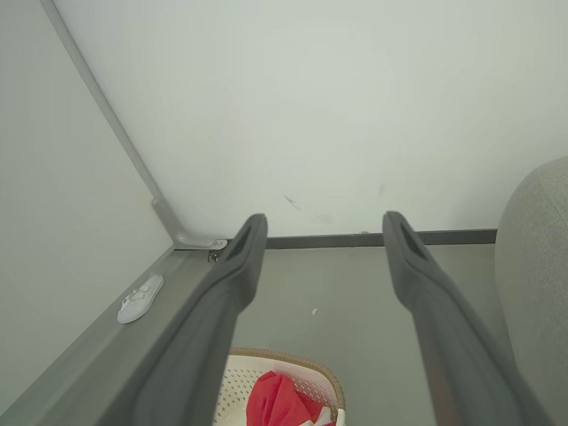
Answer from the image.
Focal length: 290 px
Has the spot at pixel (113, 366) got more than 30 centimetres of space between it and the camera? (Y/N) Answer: Y
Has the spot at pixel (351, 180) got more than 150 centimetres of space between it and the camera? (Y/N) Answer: N
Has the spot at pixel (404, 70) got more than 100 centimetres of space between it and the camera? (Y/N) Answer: N
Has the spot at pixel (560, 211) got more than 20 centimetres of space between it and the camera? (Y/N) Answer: Y
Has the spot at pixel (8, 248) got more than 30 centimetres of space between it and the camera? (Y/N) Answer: Y
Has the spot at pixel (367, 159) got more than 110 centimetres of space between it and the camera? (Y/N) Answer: N
